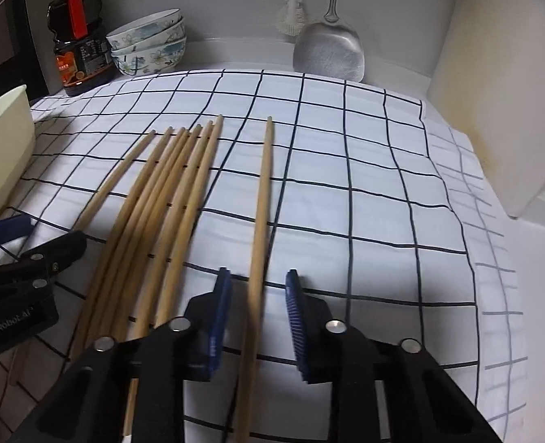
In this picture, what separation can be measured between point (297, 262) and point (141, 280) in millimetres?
88

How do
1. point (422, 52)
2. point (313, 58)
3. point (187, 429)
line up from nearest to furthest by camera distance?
point (187, 429)
point (313, 58)
point (422, 52)

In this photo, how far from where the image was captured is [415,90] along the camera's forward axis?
1.112 feet

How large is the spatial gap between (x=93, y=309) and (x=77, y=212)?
84mm

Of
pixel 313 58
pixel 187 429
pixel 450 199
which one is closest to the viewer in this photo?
pixel 187 429

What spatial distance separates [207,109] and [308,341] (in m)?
0.235

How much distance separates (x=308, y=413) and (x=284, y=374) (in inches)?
0.92

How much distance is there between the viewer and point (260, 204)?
15.8cm

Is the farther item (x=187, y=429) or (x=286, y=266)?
(x=286, y=266)

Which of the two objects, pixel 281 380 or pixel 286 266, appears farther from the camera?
pixel 286 266

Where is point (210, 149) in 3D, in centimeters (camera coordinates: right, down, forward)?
(-4.8, -5.7, 18.8)

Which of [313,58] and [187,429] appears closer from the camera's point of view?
[187,429]

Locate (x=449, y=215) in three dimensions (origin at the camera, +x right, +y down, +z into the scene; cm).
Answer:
(13.9, -0.5, 16.0)

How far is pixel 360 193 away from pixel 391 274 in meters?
0.063

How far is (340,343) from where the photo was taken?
70mm

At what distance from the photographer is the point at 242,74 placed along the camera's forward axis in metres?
0.252

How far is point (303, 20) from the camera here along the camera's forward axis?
0.281 meters

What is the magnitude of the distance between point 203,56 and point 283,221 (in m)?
0.354

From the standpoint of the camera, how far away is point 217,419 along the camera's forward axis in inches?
3.30

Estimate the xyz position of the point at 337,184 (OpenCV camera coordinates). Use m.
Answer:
(0.047, -0.026, 0.174)

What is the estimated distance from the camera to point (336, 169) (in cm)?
18.5

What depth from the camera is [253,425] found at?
0.275 ft

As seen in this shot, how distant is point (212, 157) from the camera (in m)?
0.187
